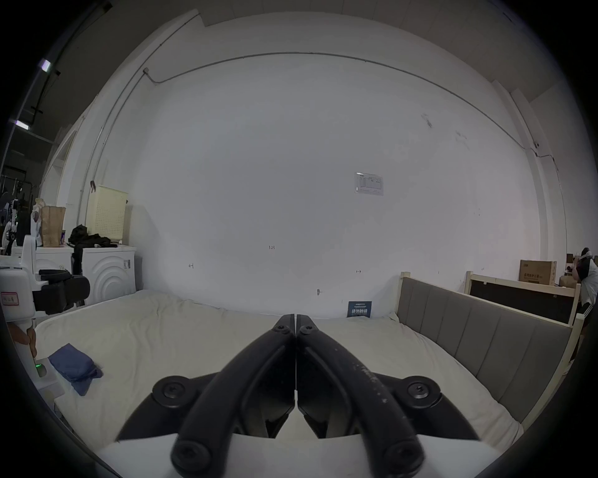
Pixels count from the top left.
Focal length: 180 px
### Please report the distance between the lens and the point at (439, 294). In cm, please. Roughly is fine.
Around 67 centimetres

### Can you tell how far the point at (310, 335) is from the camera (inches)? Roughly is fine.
Around 3 inches

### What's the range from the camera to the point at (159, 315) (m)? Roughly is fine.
Around 0.76 metres

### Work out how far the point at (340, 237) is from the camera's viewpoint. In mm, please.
Around 1202 millimetres

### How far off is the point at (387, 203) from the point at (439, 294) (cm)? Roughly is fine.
Around 76 centimetres

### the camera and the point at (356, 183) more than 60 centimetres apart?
Yes

